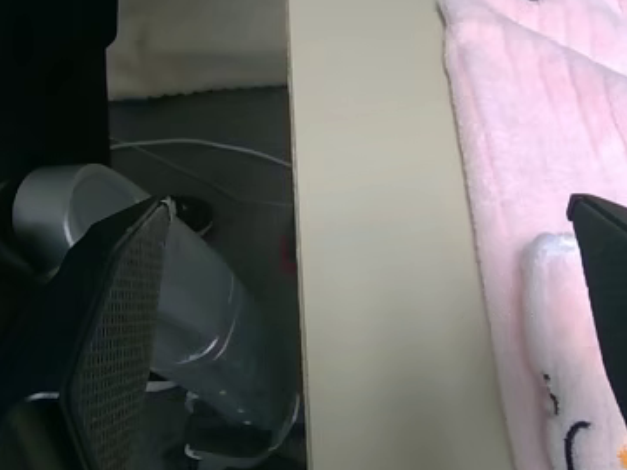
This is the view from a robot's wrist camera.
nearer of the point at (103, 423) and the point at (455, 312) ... the point at (103, 423)
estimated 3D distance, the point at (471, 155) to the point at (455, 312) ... 7.6cm
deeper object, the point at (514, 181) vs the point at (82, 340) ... the point at (514, 181)
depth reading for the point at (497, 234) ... 27.4cm
